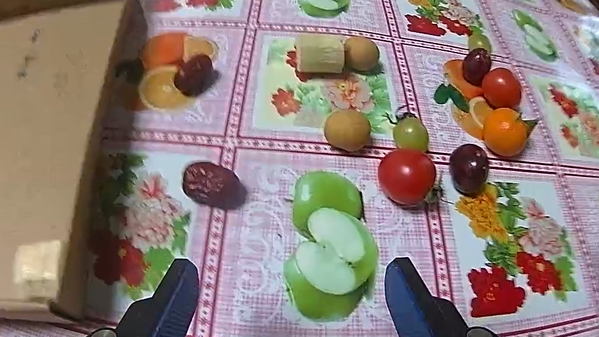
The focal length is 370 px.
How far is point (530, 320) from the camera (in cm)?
16.5
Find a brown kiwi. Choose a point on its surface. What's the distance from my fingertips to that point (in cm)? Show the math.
Where the fingertips would meet: at (289, 265), depth ≈ 13.1 cm
Brown kiwi: at (347, 130), depth ≈ 21.3 cm
Forward = object depth - fingertip depth = 21.3 - 13.1 = 8.2 cm
Right of the fingertips ≈ 3.3 cm
Down from the fingertips ≈ -5.7 cm
Total distance = sqrt(forward^2 + right^2 + down^2) = sqrt(8.2^2 + 3.3^2 + (-5.7)^2) = 10.5 cm
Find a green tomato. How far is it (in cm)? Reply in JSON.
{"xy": [409, 134], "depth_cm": 21.7}
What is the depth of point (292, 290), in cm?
17.6
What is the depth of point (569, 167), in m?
0.23
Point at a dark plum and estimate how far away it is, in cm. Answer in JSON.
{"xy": [469, 160], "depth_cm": 20.2}
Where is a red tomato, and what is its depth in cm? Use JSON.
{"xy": [406, 176], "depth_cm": 19.1}
